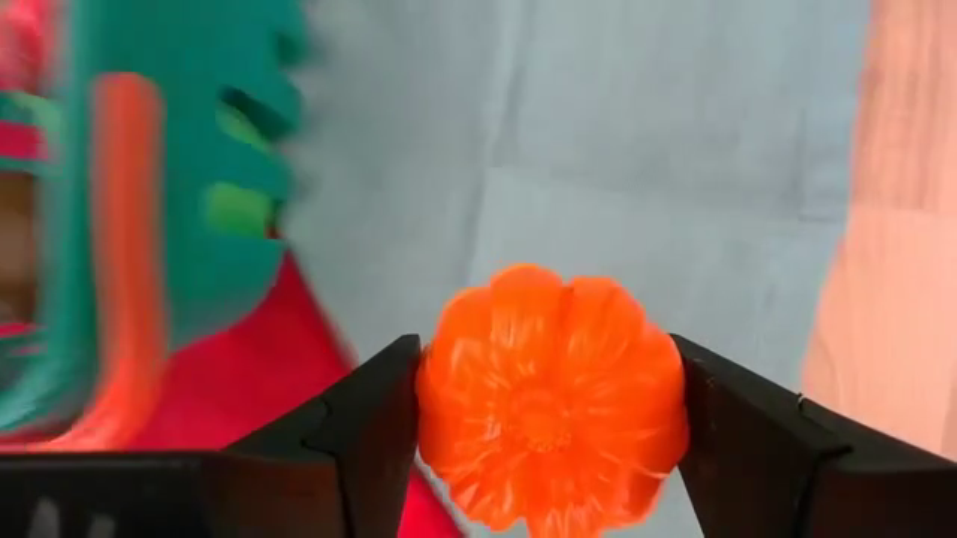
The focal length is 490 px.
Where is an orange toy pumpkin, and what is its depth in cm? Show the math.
Position in the image: (554, 426)
Opposite edges: (421, 405), (682, 397)
Size in the image = sqrt((682 - 421)**2 + (405 - 397)**2) = 261 px
Physical size ~ 4.6 cm
Depth = focal length * physical size / size in the image = 490 * 4.6 / 261 = 8.6 cm
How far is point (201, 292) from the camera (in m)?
0.13
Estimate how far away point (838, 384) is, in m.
0.16
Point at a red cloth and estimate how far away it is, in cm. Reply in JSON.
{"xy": [257, 368], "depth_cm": 18.2}
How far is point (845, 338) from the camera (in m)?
0.15
